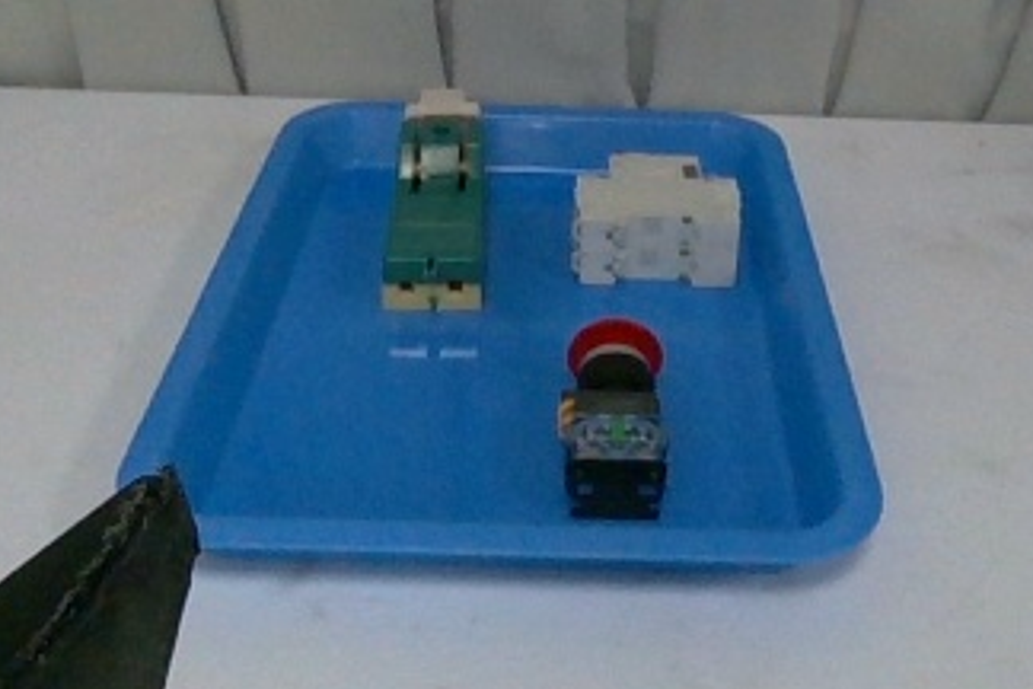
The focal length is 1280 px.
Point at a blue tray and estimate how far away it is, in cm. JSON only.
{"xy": [336, 425], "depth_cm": 50.9}
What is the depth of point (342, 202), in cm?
65.1
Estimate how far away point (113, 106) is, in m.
0.741
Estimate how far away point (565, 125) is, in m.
0.680
